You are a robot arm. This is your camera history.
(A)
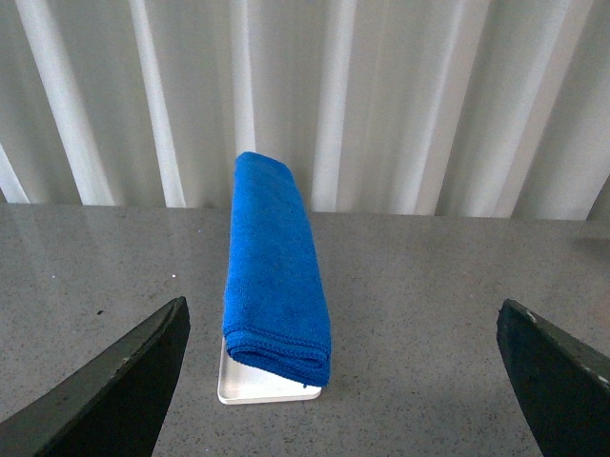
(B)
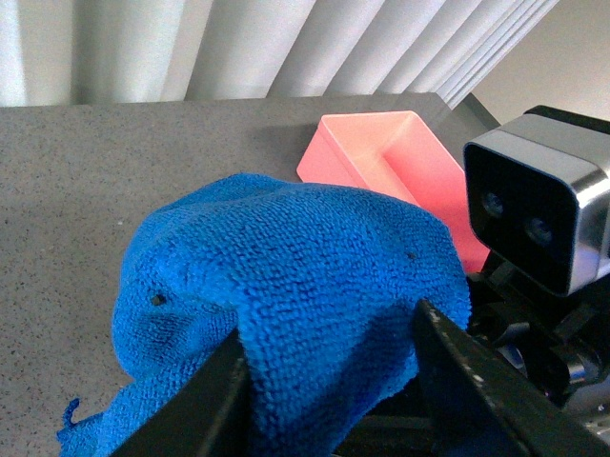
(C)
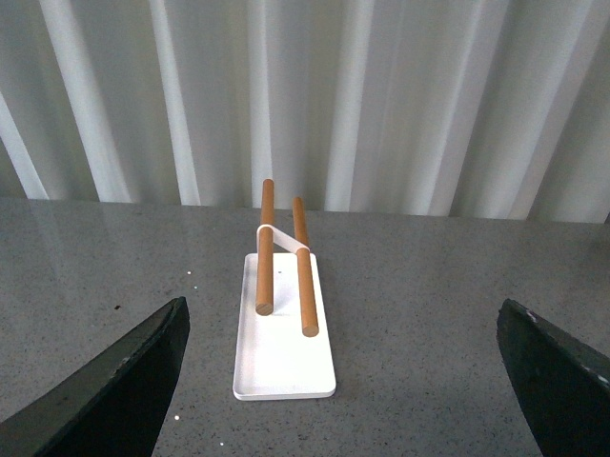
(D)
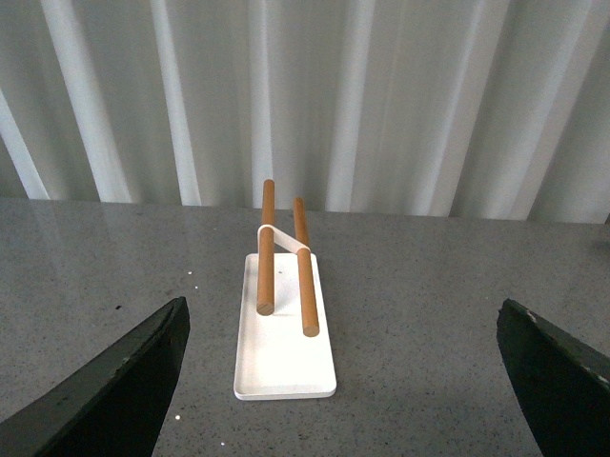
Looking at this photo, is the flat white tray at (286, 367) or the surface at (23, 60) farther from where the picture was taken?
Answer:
surface at (23, 60)
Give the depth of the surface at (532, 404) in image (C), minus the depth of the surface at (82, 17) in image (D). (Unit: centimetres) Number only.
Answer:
-47.2
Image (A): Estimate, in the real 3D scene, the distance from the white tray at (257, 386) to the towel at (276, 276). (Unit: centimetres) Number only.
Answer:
13.4
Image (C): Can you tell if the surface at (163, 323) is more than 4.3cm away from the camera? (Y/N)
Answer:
Y
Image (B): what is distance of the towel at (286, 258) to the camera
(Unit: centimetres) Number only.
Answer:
8.6
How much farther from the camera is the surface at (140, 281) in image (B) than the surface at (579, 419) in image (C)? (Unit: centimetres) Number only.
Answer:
2.7
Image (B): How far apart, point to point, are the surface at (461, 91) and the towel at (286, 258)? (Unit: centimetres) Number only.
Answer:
114.7
